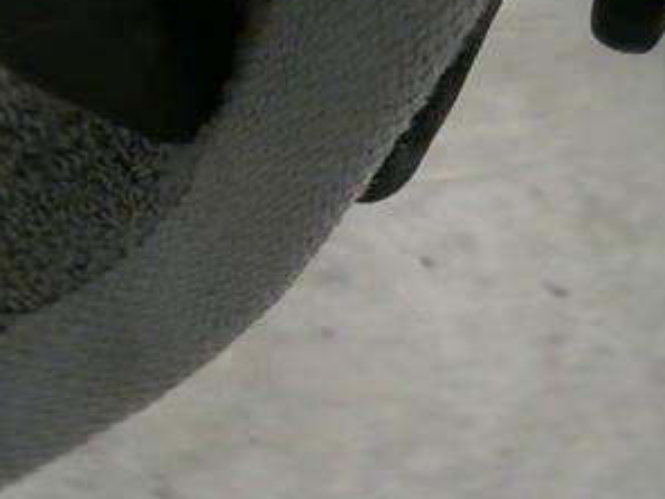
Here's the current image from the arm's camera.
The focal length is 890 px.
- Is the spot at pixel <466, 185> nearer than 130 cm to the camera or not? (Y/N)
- Y
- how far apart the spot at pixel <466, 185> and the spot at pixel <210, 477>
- 36.3 cm
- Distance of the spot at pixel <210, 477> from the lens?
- Roughly 54.0 cm from the viewpoint.
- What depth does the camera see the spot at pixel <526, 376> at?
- That's 71.1 cm.
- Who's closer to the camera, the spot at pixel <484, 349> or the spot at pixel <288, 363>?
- The closer one is the spot at pixel <288, 363>.
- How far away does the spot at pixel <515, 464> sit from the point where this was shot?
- 66.5 cm or so.
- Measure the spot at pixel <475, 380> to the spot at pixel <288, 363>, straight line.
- They're about 16.1 cm apart.
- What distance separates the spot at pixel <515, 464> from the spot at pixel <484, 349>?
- Around 9.3 cm, point to point.
